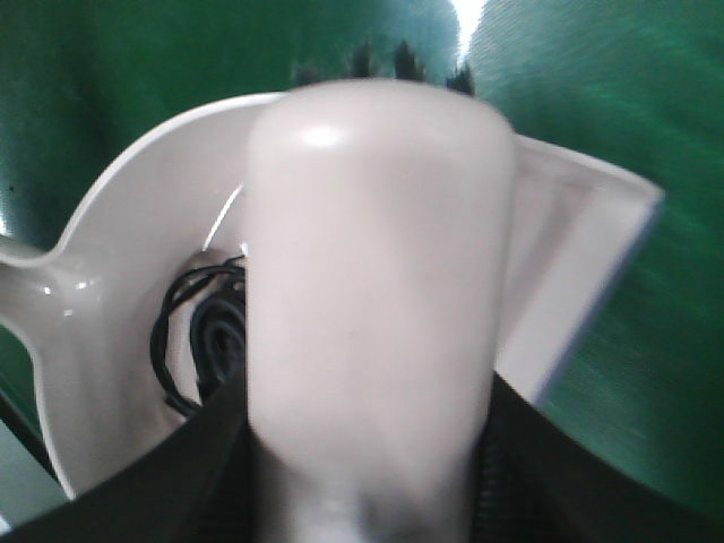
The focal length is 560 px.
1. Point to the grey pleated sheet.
not in the image
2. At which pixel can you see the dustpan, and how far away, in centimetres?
[101, 338], 22.8 centimeters
